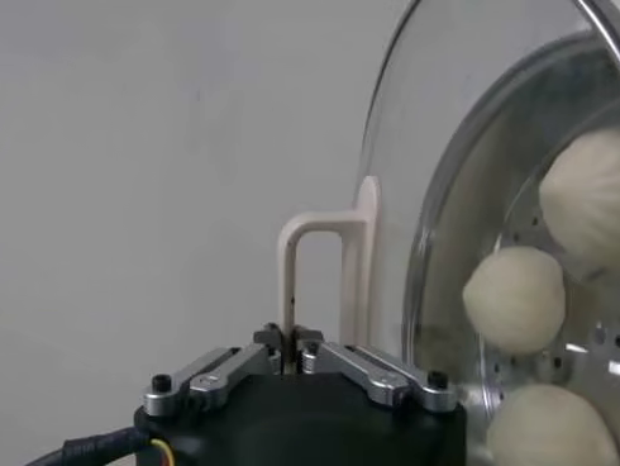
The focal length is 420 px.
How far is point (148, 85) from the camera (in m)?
0.51
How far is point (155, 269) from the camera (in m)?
0.55
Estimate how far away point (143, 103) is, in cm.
51.2
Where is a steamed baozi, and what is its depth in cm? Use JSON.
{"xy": [514, 299], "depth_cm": 27.8}
